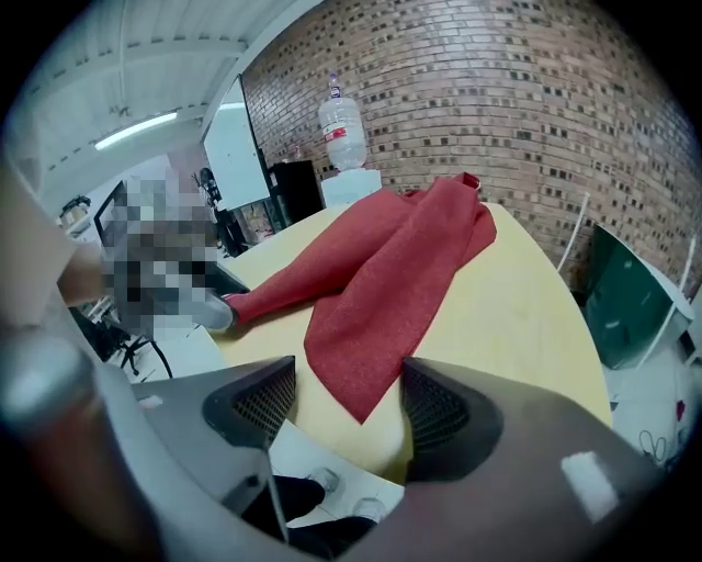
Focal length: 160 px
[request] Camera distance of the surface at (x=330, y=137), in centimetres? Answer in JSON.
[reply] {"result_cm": 79.0}
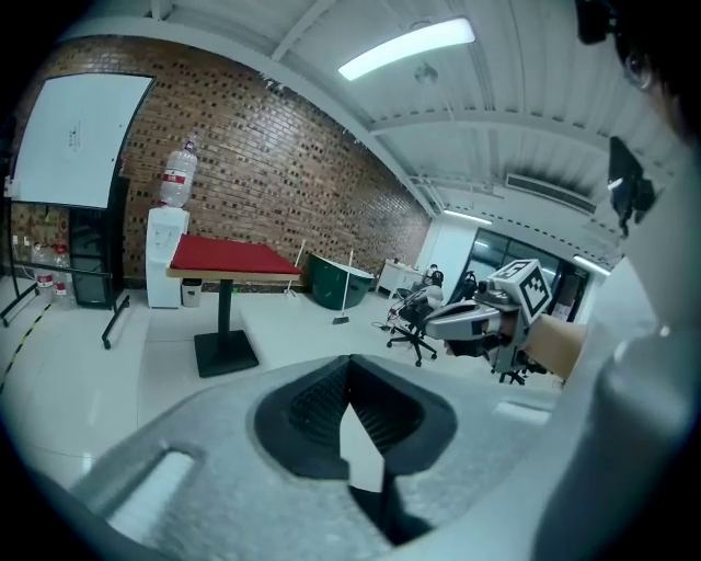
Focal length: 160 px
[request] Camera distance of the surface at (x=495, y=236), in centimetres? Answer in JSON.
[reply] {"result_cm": 379.9}
